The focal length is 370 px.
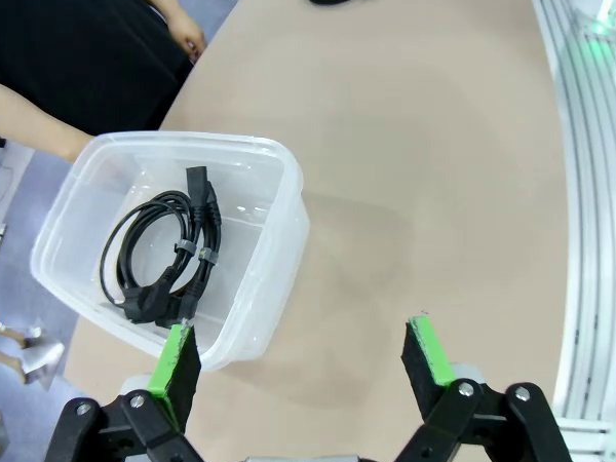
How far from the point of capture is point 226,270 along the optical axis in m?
0.42

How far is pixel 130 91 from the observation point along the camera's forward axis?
664mm

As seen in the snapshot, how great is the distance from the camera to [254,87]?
548 millimetres

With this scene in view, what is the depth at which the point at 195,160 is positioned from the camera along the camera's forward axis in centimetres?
40.1

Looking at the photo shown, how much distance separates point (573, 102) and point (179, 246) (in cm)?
68.8

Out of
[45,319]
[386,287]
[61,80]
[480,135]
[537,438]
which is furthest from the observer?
[45,319]

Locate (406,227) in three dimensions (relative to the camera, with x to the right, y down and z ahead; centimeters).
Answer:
(10.2, -0.4, 38.0)

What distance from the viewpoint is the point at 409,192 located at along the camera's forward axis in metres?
0.40

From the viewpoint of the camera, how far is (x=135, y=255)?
0.47m

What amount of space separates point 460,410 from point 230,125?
0.51 meters

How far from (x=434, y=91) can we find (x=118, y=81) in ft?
1.92

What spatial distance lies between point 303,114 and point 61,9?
19.62 inches

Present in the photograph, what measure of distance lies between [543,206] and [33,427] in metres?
2.39

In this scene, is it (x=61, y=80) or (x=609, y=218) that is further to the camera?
(x=61, y=80)

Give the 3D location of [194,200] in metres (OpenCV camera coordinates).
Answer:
(-0.125, -0.034, 0.397)

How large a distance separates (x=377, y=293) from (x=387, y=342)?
5.0cm

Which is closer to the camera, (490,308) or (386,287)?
(490,308)

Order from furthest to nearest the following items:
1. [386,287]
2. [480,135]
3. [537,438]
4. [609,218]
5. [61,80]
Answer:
1. [61,80]
2. [609,218]
3. [480,135]
4. [386,287]
5. [537,438]

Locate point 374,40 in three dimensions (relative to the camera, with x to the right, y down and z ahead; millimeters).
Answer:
(103, -294, 518)

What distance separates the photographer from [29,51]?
464 mm

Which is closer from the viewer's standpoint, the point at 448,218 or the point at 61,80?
the point at 448,218

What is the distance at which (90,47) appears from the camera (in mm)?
555

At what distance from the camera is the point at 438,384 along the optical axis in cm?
9.7
